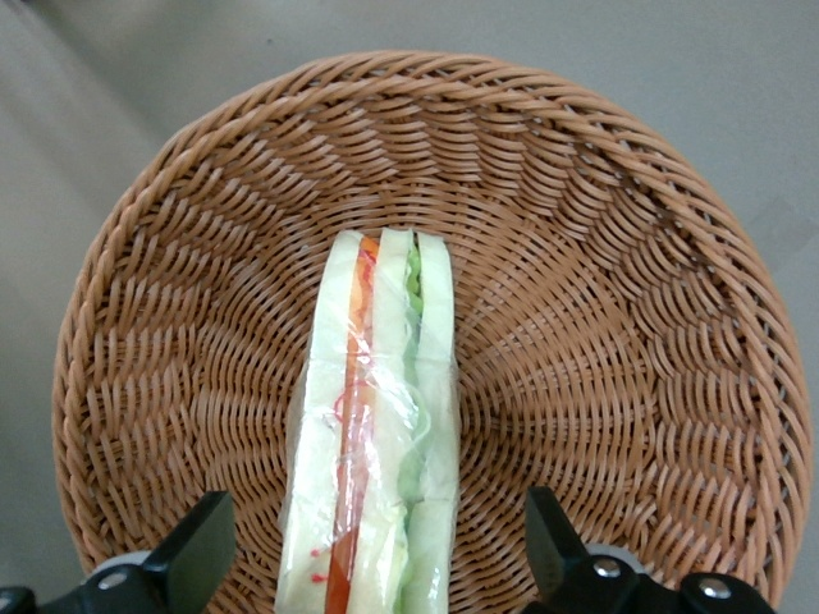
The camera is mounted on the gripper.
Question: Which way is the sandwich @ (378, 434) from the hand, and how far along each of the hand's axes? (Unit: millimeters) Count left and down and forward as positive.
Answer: [-1, -18, -10]

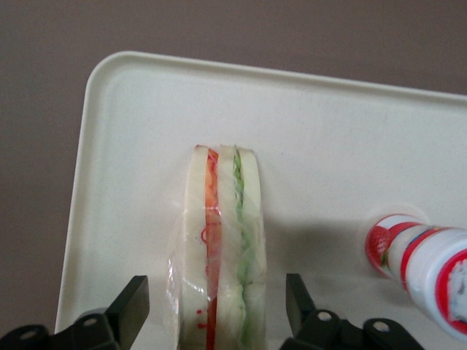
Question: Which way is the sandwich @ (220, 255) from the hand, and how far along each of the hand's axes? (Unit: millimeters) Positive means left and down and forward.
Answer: [-4, -16, -15]

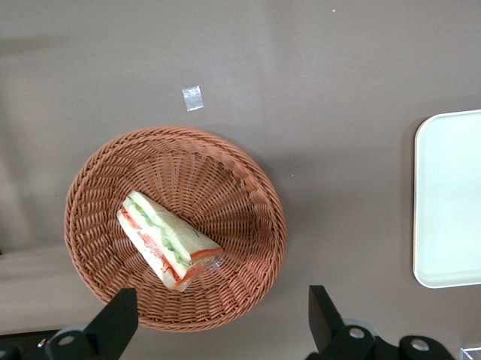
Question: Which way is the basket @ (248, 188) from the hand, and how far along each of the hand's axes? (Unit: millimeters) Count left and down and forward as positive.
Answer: [-21, -6, 245]

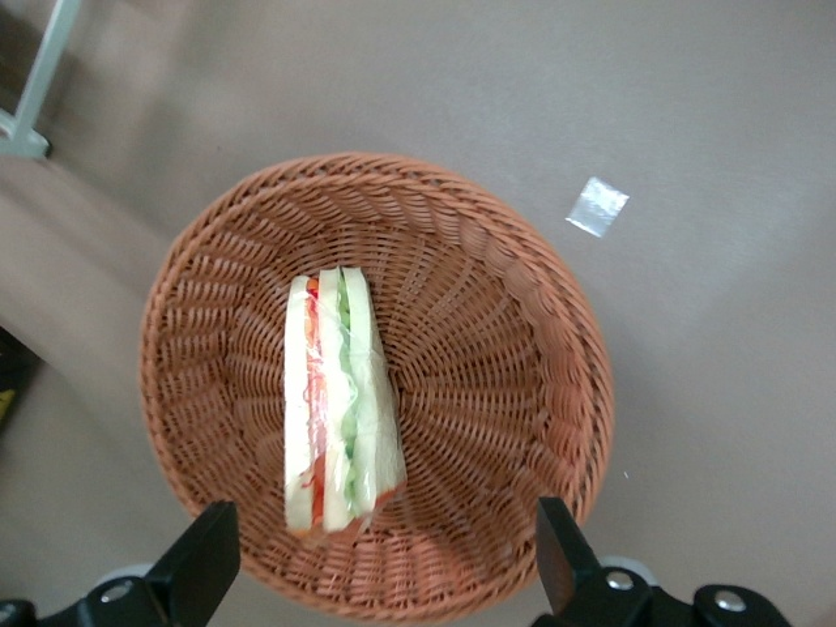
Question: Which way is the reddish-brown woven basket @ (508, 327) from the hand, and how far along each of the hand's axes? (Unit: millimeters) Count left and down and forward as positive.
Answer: [-68, -21, 165]

